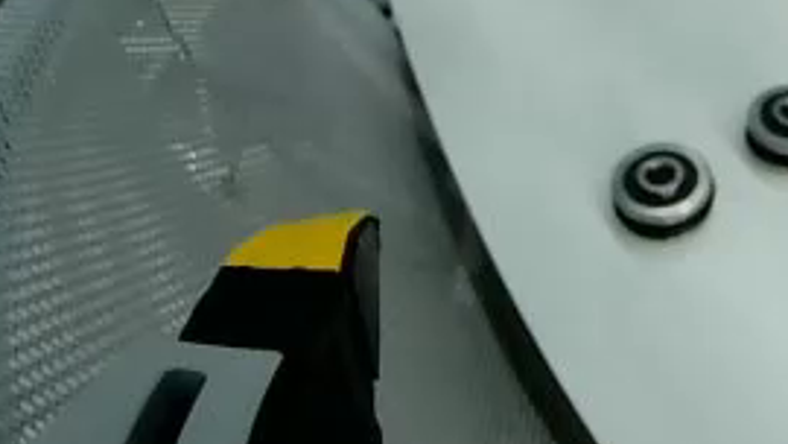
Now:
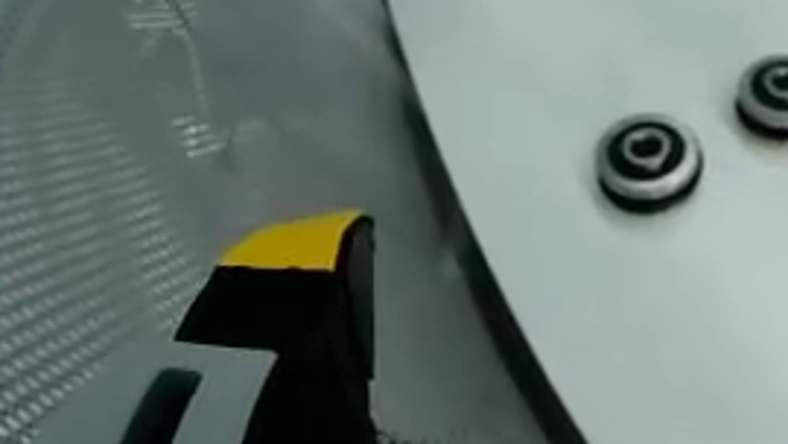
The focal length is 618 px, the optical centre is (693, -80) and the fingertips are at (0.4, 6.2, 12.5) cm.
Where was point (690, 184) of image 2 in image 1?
[703, 211]
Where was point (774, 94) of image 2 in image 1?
[783, 123]
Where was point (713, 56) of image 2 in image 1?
[720, 88]
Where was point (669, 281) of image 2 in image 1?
[682, 306]
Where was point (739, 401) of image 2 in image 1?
[755, 419]
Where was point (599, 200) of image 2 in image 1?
[615, 226]
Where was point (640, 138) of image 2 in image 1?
[654, 167]
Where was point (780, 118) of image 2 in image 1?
out of view
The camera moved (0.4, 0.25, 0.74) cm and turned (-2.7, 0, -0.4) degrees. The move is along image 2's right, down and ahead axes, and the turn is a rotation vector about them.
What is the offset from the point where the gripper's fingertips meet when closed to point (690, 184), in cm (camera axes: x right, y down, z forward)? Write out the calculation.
Same point in image 1: (703, 211)
Lens distortion: large, but it mostly cancels out here
With the camera's turn undone = (703, 211) rotated by (2.7, 0, 0.4) degrees = (701, 176)
Disparity in x = 701 − 690 = 11 px
Pixels from centre = 701 − 693 = 8 px
Depth = (focal length × move right − pixels from centre × move ahead) ÷ disparity = (618 × 0.4 − 8 × 0.74) ÷ 11 = (247.2 − 5.92) ÷ 11 = 241.28 ÷ 11 = 21.9 cm
Right of the camera ≈ -0.1 cm
Down from the camera ≈ 10.0 cm
From the fingertips = (right, down, depth) − fingertips = (-0.1, 10.0, 21.9) − (0.4, 6.2, 12.5) = (-0.5, 3.8, 9.4) cm
Between the fingers? no
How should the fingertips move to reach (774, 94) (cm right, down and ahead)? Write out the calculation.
Same point in image 1: (783, 123)
Lens distortion: small
With the camera's turn undone = (783, 123) rotated by (2.7, 0, 0.4) degrees = (780, 92)
Disparity in x = 780 − 774 = 6 px, too small to triangulate
Estimated depth ≈ 25.5 cm
Right of the camera ≈ 3.5 cm
Down from the camera ≈ 7.4 cm
From the fingertips = (right, down, depth) − fingertips = (3.5, 7.4, 25.5) − (0.4, 6.2, 12.5) = (3.1, 1.2, 13.0) cm
Between the fingers? no
